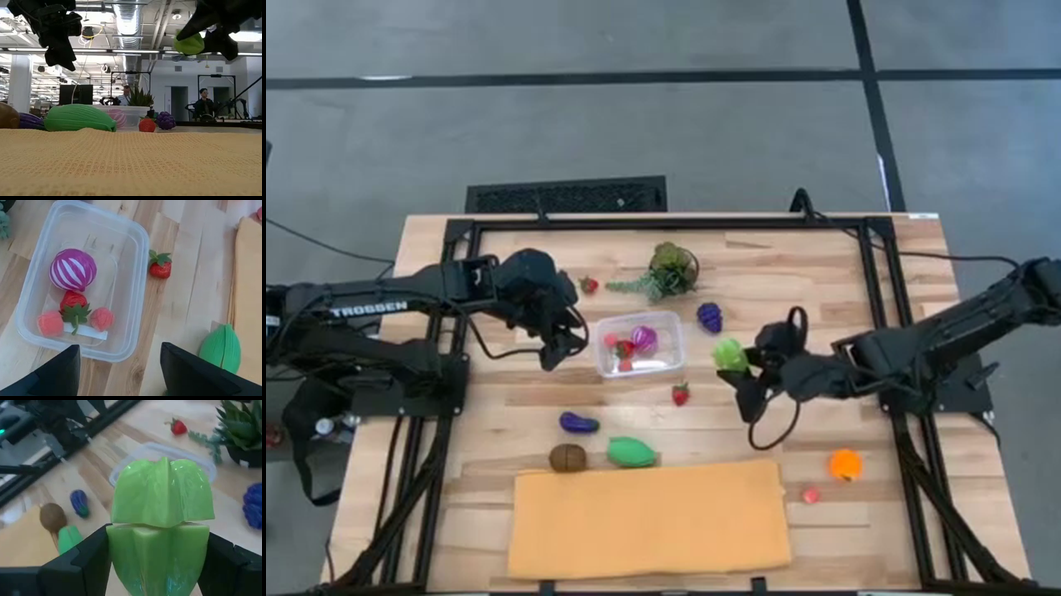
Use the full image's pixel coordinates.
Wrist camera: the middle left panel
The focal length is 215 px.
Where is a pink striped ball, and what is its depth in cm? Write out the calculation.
Pixel: (72, 269)
Endpoints: (52, 263), (94, 277)
Size in pixels = sqrt((94 - 52)^2 + (277 - 263)^2) = 44 px
True size: about 4.8 cm
Depth = focal length * true size / size in pixels = 215 * 4.8 / 44 = 23.5 cm
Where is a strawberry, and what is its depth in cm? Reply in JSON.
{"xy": [74, 302], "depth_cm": 23.3}
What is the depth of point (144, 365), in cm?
27.2
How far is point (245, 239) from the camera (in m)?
0.375
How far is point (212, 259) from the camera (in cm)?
35.9
